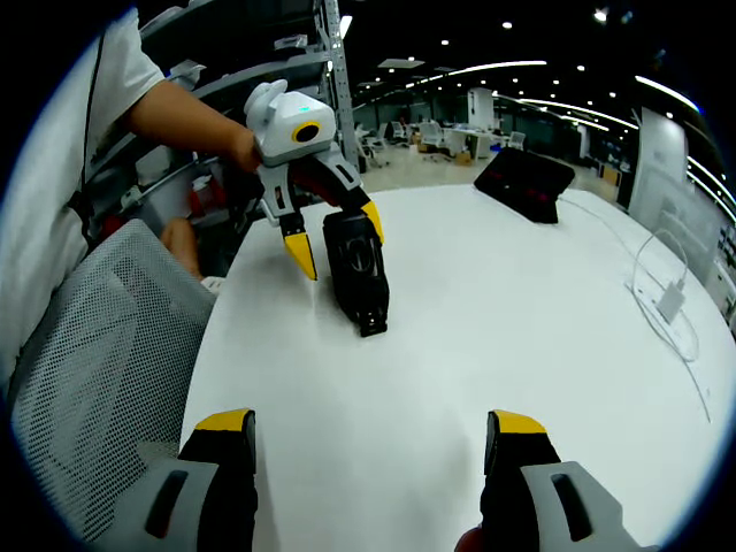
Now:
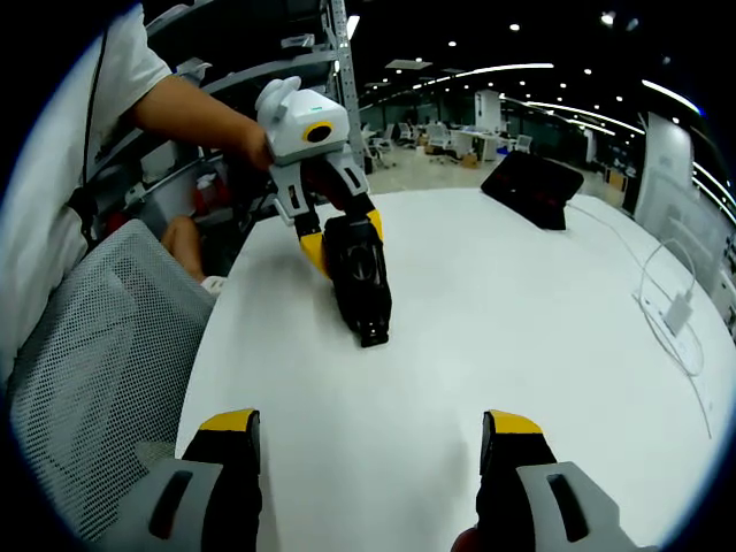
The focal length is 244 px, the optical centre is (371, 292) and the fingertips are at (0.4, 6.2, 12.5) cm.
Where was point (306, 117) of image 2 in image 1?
[294, 118]
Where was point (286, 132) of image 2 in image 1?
[275, 133]
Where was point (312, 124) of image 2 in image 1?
[300, 125]
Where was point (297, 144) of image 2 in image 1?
[286, 144]
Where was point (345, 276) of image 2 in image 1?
[344, 268]
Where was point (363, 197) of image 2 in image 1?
[358, 191]
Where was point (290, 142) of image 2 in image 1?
[279, 142]
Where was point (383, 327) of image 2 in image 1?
[381, 317]
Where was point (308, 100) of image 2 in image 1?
[296, 101]
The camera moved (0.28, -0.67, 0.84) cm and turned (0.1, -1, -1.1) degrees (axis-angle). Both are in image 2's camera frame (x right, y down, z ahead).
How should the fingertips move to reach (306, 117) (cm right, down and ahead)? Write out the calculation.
In image 1: (294, 118)
Lens distortion: too large to triangulate
Depth by eye ≈ 16.3 cm
Right of the camera ≈ -5.5 cm
Down from the camera ≈ -14.8 cm
From the fingertips = (right, down, depth) - fingertips = (-5.5, -14.8, 16.3) - (0.4, 6.2, 12.5) = (-5.9, -21.0, 3.8) cm
Would the fingertips close on that exact spot? no
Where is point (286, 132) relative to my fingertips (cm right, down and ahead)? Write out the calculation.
In image 1: (275, 133)
Lens distortion: too large to triangulate
Depth by eye ≈ 17.0 cm
Right of the camera ≈ -7.3 cm
Down from the camera ≈ -13.9 cm
From the fingertips = (right, down, depth) - fingertips = (-7.3, -13.9, 17.0) - (0.4, 6.2, 12.5) = (-7.7, -20.1, 4.5) cm
Would the fingertips close on that exact spot? no
